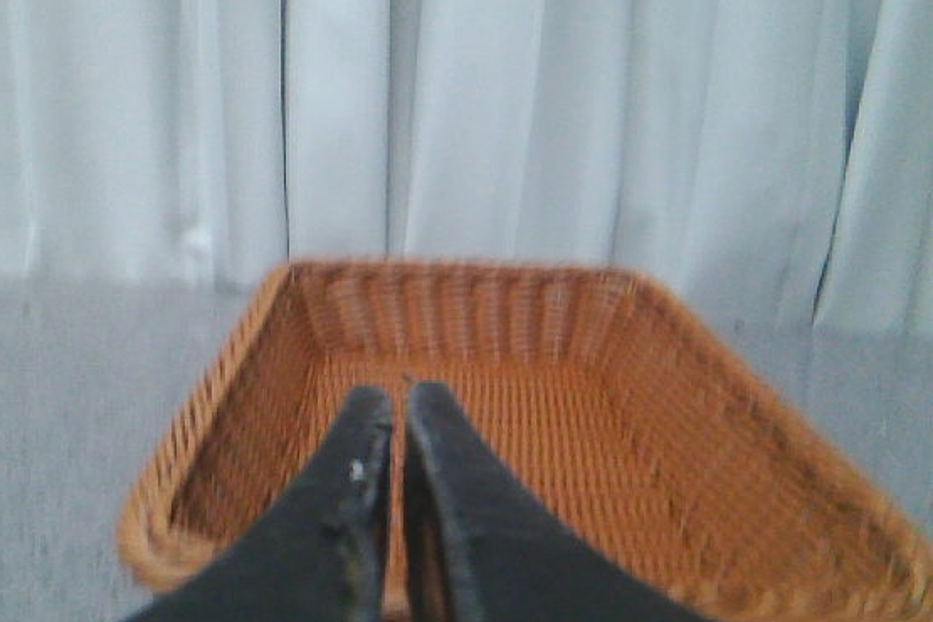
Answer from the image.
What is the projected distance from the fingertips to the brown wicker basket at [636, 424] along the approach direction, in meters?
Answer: 0.273 meters.
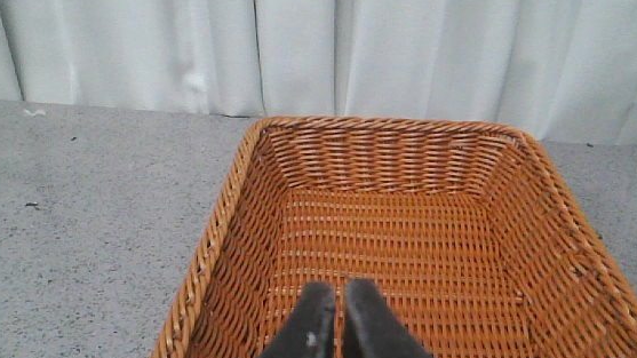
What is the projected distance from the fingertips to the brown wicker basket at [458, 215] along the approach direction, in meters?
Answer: 0.331 meters.
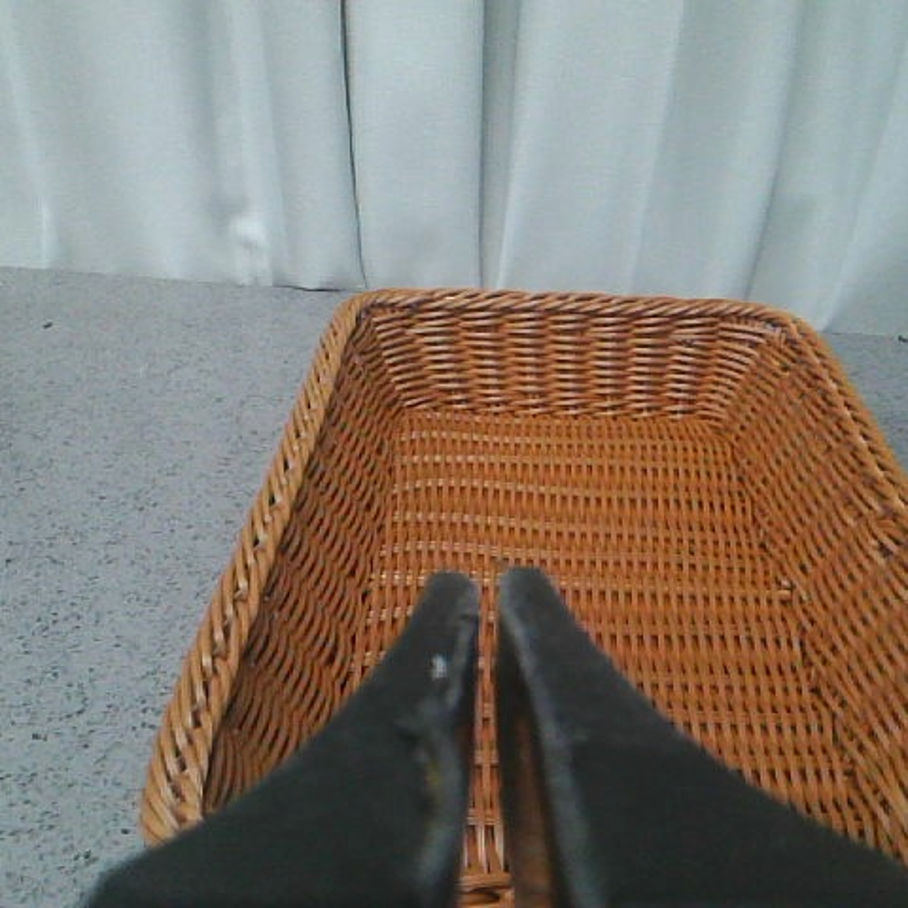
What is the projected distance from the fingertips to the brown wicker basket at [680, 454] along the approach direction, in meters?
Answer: 0.332 meters.
